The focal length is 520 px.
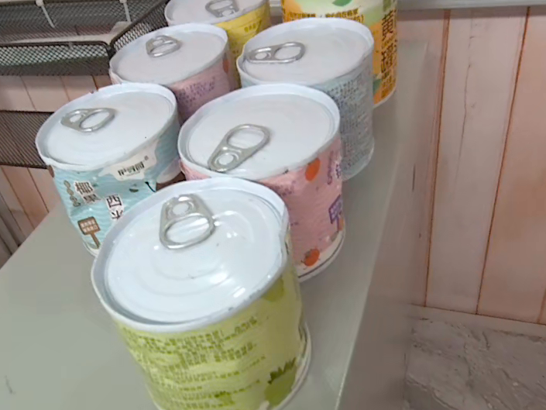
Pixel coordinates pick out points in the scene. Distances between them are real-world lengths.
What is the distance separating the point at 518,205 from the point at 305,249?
1.417 ft

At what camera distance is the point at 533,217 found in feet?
1.943

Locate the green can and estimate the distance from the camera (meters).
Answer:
(209, 311), 0.164 meters

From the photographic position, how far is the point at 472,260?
64.9cm

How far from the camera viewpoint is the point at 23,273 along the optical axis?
288 millimetres

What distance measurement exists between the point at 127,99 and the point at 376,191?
0.478 ft

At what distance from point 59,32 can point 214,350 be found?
1.746ft

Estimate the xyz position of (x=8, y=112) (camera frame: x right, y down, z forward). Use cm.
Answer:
(-36.6, -11.5, 71.7)

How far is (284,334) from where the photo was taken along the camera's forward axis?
0.185 m

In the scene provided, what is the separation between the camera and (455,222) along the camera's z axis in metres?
0.627

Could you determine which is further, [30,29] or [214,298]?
[30,29]

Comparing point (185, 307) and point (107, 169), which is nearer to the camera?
point (185, 307)

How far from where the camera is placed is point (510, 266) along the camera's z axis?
63.4 cm

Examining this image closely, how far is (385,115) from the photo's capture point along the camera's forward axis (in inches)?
13.97

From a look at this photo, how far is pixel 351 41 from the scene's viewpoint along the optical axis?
297mm

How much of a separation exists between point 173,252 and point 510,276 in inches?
22.04

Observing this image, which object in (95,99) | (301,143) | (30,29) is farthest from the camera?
(30,29)

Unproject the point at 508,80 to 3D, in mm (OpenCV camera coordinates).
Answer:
(224, -108, 528)
